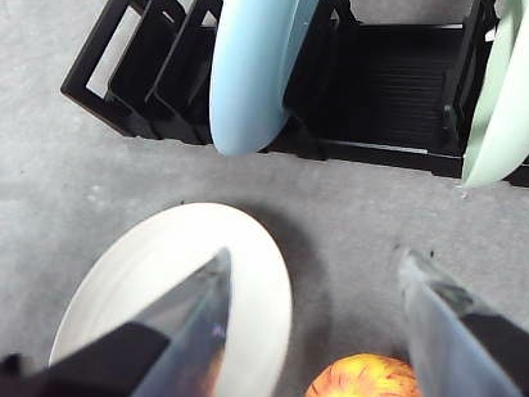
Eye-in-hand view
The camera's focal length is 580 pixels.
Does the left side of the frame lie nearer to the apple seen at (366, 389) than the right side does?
no
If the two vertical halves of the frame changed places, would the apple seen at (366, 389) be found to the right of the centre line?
no
